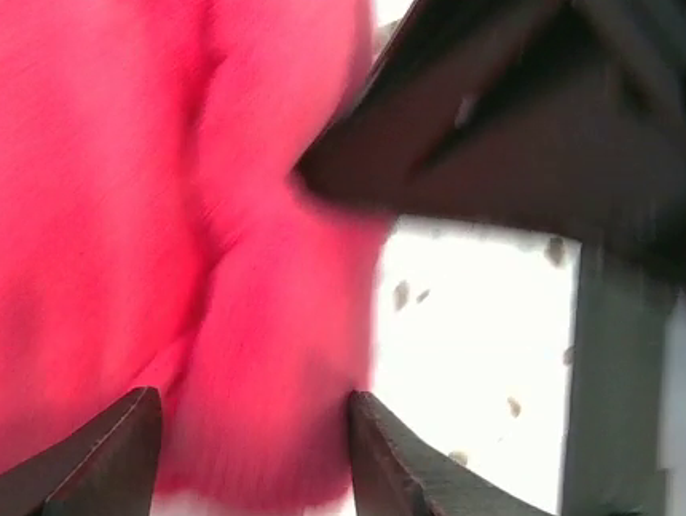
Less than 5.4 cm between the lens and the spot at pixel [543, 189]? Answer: Nope
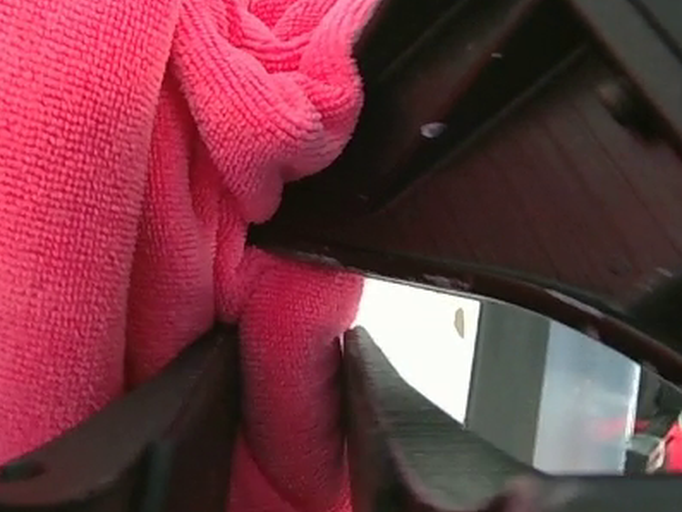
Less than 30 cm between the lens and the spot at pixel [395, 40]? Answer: Yep
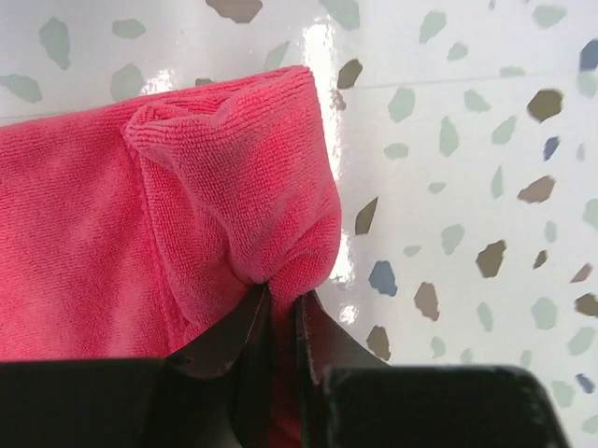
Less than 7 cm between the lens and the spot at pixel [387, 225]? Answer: Nope
